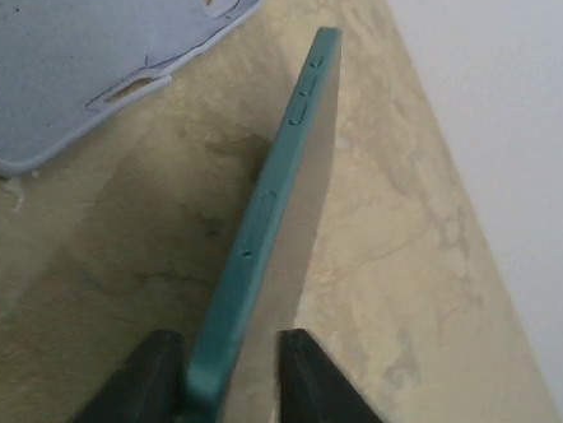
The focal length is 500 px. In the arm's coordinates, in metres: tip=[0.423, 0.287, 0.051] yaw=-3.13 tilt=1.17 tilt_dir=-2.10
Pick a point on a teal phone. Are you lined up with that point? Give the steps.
Teal phone: pixel (227, 399)
Going straight down, the gripper lands at: (229, 359)
Offset right in the image ≈ -0.008 m
Offset up in the image ≈ -0.008 m
Image right, in the arm's axes = (cos(yaw), sin(yaw)) = (cos(-3.13), sin(-3.13)) = (-1.000, -0.012)
Image up, in the arm's axes = (-sin(yaw), cos(yaw)) = (0.012, -1.000)
Move = offset right × image right + offset up × image up = -0.008 × (-1.000, -0.012) + (-0.008) × (0.012, -1.000) = (0.008, 0.008) m
Target = tip + move = (0.423, 0.287) + (0.008, 0.008) = (0.431, 0.295) m
Distance to move = √(0.008² + 0.008²) = 0.011 m
Lined up (within 0.02 m)? 0.011 < 0.02, so yes
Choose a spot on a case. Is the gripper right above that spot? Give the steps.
Case: pixel (26, 23)
Going straight down, the gripper lands at: (229, 359)
Offset right in the image ≈ -0.041 m
Offset up in the image ≈ 0.068 m
Image right, in the arm's axes = (cos(yaw), sin(yaw)) = (cos(-3.13), sin(-3.13)) = (-1.000, -0.012)
Image up, in the arm's axes = (-sin(yaw), cos(yaw)) = (0.012, -1.000)
Move = offset right × image right + offset up × image up = -0.041 × (-1.000, -0.012) + 0.068 × (0.012, -1.000) = (0.042, -0.068) m
Target = tip + move = (0.423, 0.287) + (0.042, -0.068) = (0.465, 0.219) m
Distance to move = √(0.042² + (-0.068)²) = 0.080 m
Lined up (within 0.02 m)? 0.080 ≥ 0.02, so no
